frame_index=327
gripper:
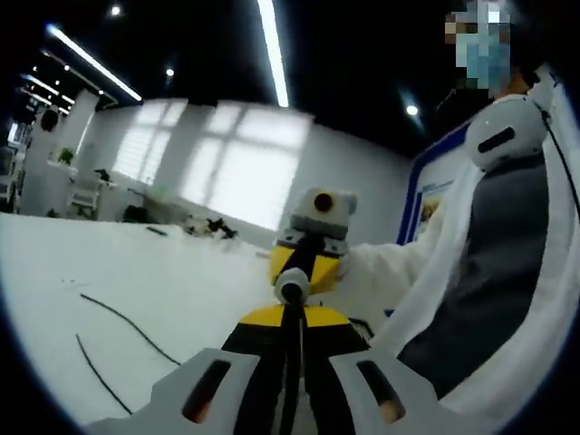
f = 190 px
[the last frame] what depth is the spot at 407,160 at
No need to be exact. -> 2.4 meters
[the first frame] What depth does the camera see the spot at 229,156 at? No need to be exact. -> 2.5 meters
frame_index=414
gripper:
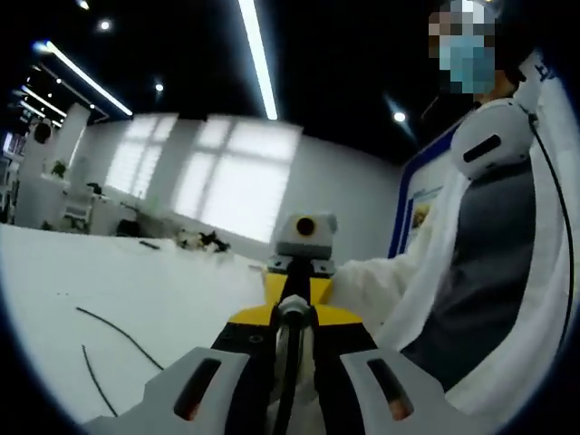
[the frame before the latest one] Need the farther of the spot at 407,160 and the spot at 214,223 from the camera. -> The spot at 407,160
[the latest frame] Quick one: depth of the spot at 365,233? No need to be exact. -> 2.4 meters
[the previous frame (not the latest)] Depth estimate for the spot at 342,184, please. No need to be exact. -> 2.4 meters
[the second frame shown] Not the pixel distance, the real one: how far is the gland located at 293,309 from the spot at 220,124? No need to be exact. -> 3.1 meters
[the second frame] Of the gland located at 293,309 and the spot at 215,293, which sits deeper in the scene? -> The spot at 215,293
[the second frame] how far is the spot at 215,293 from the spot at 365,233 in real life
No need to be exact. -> 2.1 meters
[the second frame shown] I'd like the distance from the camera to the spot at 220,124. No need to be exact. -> 2.6 meters
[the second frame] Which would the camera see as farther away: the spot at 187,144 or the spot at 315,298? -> The spot at 187,144
